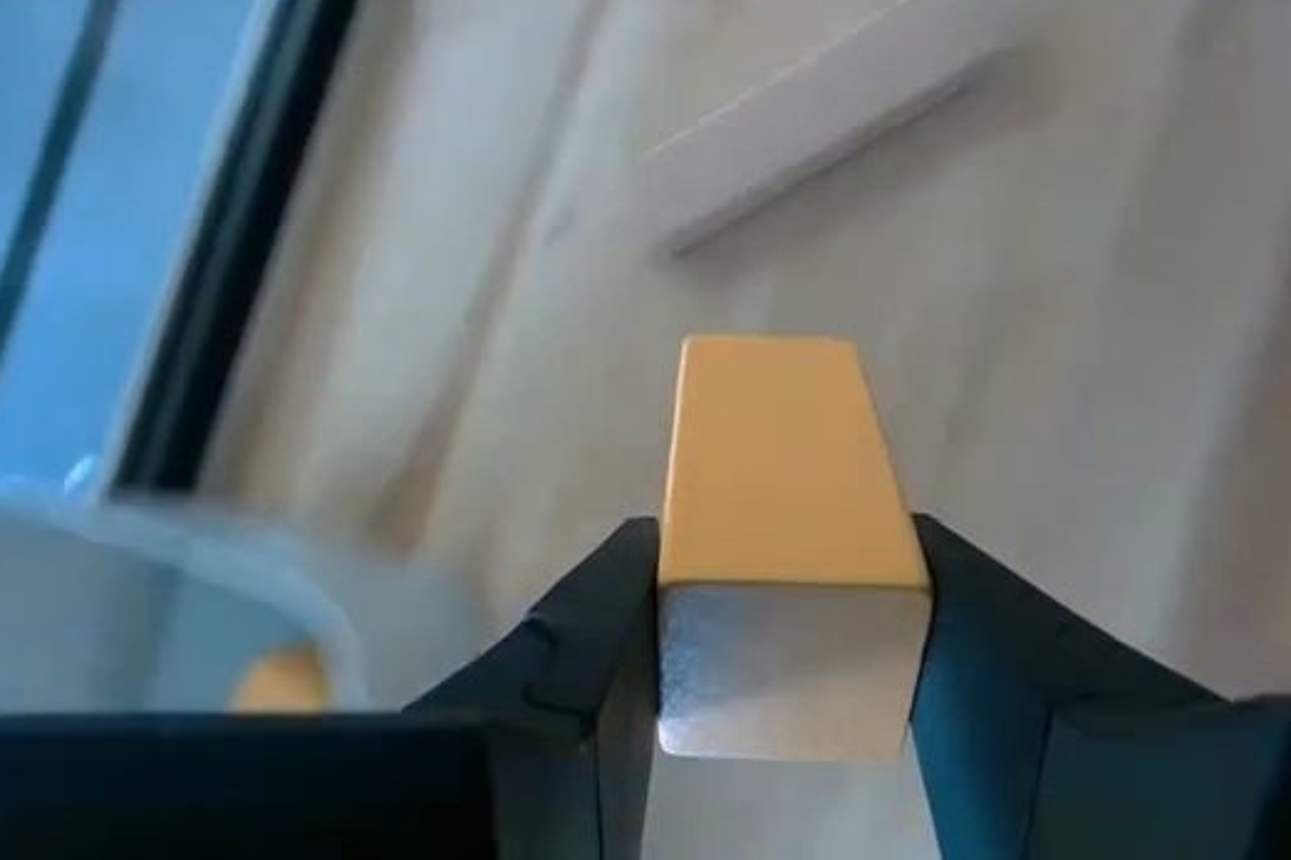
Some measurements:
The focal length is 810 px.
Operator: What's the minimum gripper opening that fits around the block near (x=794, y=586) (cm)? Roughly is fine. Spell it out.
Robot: Three centimetres.
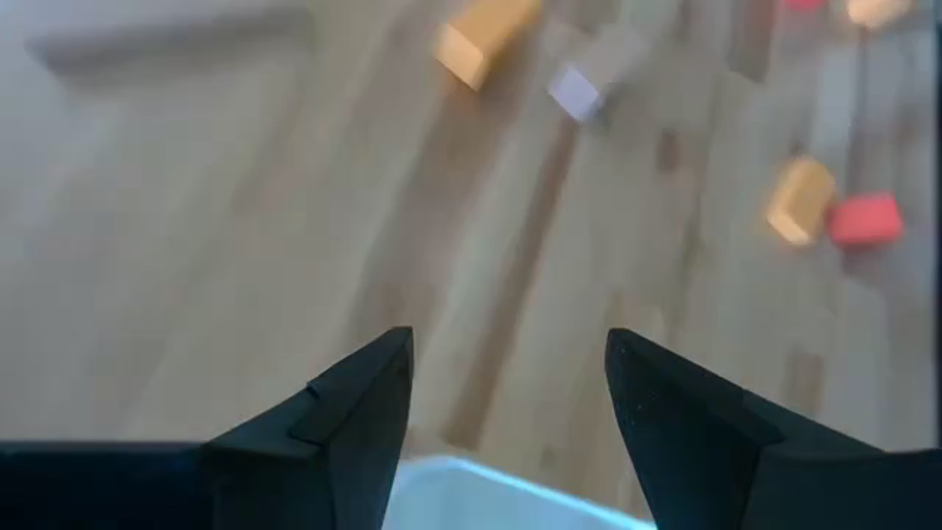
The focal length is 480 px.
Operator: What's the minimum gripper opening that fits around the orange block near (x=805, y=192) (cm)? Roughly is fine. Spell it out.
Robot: Four centimetres.
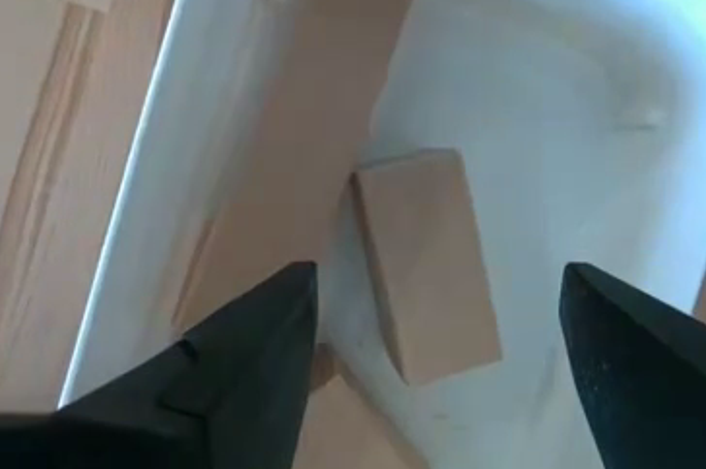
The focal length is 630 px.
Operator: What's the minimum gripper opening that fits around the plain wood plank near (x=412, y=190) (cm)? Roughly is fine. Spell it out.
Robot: Three centimetres.
